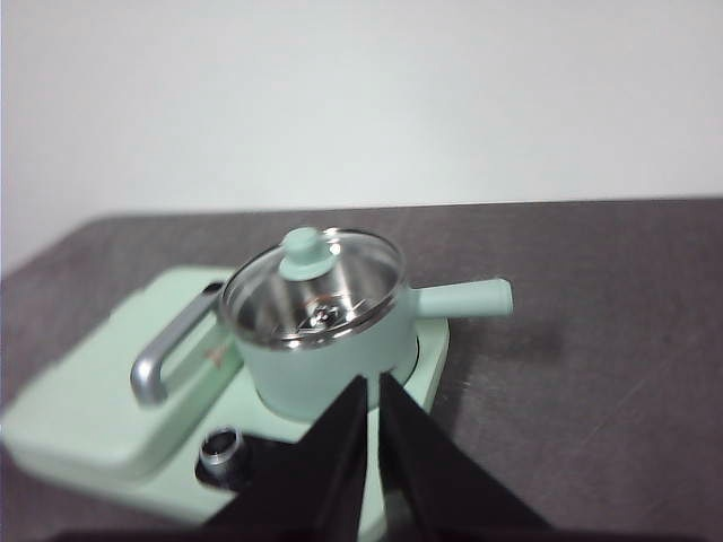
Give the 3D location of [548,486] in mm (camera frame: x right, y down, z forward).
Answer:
(136, 166, 390)

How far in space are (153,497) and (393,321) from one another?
22.2 cm

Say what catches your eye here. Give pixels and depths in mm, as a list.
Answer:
- steamer (322, 367): 376 mm

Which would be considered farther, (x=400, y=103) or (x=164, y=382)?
(x=400, y=103)

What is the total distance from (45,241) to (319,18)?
86.2 cm

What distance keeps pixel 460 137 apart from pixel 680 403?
465 mm

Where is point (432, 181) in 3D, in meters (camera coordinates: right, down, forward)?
(0.097, -0.139, 0.804)

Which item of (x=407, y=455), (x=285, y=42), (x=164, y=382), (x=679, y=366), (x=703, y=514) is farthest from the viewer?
(x=285, y=42)

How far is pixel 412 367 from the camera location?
43.9 cm

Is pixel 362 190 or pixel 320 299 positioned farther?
pixel 362 190

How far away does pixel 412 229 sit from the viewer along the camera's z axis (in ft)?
2.513

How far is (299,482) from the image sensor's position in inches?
3.01

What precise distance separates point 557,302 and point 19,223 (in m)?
1.194

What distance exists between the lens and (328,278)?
16.24 inches

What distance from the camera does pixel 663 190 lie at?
70.1cm

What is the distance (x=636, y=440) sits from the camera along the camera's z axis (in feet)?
1.337

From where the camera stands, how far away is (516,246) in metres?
0.674

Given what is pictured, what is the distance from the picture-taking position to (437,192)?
31.91 inches
